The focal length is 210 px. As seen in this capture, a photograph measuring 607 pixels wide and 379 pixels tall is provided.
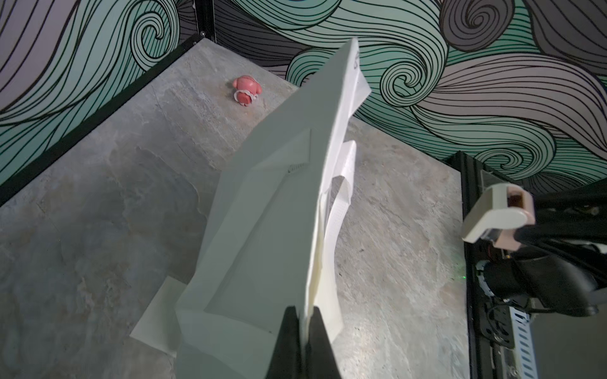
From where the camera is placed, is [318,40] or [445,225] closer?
[445,225]

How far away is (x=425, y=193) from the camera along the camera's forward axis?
0.466 m

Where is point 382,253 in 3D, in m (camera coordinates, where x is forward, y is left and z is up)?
(0.378, -0.146, -0.101)

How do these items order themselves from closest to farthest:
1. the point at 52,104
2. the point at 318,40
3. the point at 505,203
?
the point at 505,203 → the point at 52,104 → the point at 318,40

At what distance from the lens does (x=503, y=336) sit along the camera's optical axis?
1.177 ft

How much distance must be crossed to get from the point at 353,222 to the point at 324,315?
262 millimetres

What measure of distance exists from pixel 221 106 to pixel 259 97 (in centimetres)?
8.5

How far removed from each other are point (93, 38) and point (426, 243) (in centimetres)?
65.0

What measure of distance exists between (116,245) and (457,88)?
27.10 inches

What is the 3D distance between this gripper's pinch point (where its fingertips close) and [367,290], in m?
0.288

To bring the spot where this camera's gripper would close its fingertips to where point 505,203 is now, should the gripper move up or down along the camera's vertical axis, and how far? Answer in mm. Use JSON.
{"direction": "up", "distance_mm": 42}

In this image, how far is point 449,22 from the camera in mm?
398

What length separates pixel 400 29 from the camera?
42.8cm

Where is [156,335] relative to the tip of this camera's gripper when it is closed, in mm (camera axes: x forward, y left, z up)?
(162, 174, -111)

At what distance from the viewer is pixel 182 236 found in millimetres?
311

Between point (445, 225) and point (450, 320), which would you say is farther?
point (445, 225)

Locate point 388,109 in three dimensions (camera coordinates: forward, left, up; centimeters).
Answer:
(55.5, -23.2, 20.4)

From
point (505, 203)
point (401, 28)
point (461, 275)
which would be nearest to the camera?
point (505, 203)

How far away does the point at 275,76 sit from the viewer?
510mm

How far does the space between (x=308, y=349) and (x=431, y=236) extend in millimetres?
432

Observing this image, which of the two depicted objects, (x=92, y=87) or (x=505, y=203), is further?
(x=92, y=87)

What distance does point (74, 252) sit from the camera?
0.890 ft

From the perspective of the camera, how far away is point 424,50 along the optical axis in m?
0.441

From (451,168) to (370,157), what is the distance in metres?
0.231

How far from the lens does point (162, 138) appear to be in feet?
1.205

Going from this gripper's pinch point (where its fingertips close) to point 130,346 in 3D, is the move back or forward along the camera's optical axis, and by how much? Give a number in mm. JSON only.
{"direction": "forward", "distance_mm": 152}

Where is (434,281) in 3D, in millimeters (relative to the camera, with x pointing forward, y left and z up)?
(379, -241, -149)
